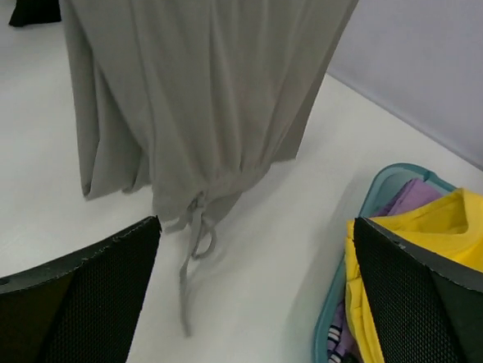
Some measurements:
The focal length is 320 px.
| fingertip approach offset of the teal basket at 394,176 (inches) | 9.2 |
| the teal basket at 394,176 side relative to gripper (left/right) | right |
